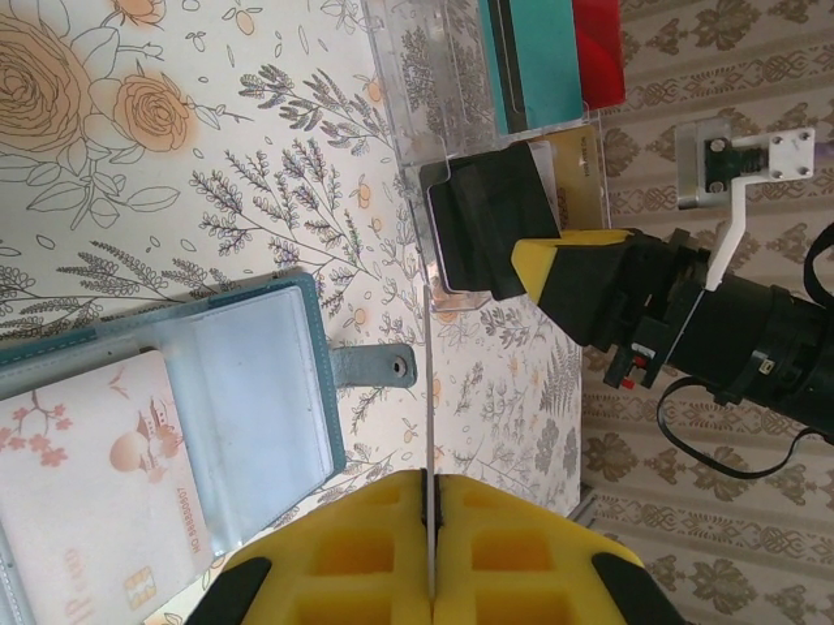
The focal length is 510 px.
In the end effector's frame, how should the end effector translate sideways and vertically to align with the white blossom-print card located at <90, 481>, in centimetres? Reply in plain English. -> You'd move 10.3 cm left and 4.1 cm down.
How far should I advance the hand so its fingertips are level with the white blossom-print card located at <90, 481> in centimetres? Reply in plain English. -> 4.6 cm.
